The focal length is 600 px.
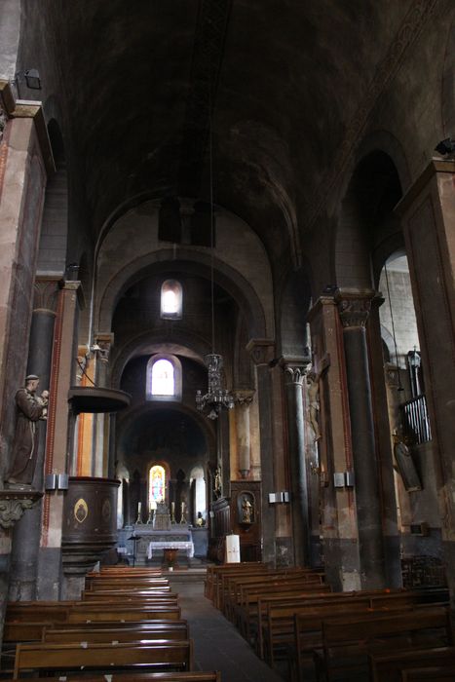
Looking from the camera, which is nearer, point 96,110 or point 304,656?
point 304,656

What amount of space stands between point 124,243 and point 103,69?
20.9ft

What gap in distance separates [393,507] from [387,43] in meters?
7.91

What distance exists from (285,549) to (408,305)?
343 inches

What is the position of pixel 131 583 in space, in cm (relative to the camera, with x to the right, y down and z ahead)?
(-156, 391, 968)

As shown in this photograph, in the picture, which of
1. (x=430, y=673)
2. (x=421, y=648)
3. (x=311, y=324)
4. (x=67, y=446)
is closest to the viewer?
(x=430, y=673)

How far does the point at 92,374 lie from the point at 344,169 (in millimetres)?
7918

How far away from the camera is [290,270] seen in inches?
612

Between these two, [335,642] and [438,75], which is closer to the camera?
[335,642]

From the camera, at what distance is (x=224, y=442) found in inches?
959

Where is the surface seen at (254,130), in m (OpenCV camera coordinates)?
(0.65, -5.01, 14.23)

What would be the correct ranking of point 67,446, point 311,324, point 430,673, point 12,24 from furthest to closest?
point 311,324 → point 67,446 → point 12,24 → point 430,673

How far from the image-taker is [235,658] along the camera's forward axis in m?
7.62

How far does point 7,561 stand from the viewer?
5.96m

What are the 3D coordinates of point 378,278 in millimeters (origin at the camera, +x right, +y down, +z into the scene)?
(3246, -1351, 12891)

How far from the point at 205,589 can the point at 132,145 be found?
432 inches

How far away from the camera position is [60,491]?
1016 centimetres

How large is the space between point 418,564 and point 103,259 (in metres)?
11.2

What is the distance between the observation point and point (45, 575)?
32.0 feet

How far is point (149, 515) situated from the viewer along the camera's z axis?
99.3 ft

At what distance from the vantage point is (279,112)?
13.2 m

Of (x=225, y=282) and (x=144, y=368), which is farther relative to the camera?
(x=144, y=368)

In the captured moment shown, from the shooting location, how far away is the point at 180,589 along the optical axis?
53.3 ft
